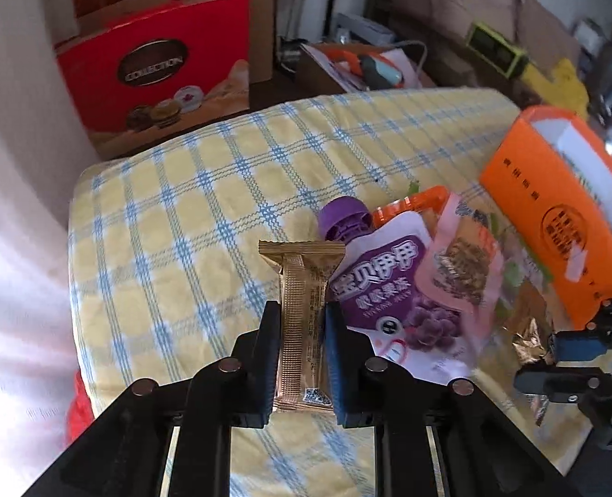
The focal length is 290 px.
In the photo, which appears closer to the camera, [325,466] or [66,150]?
[325,466]

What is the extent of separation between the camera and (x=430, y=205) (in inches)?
6.40

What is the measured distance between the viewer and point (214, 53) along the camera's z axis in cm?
36.3

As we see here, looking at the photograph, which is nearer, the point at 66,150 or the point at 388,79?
the point at 66,150

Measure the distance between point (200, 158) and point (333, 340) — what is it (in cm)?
16.9

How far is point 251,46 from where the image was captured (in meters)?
0.464

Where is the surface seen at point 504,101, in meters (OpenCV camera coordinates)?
(0.317, -0.228, 0.328)

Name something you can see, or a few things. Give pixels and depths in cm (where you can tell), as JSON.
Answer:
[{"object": "open orange cardboard box", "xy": [554, 226]}, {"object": "screw cap", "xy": [345, 219], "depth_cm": 15.6}]

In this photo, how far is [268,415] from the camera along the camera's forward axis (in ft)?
0.227

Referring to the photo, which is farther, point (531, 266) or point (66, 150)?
point (66, 150)

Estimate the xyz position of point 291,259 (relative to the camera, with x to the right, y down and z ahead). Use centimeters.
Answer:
(-0.6, 0.5, 12.5)

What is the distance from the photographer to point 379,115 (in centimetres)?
24.5

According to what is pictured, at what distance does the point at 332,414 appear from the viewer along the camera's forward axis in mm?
126

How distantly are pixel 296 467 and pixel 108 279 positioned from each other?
156 mm

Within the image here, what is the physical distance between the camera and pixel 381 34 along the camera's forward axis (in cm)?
67.7

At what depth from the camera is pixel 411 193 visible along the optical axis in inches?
7.92

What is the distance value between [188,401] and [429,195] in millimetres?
164

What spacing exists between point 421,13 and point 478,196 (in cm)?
88.3
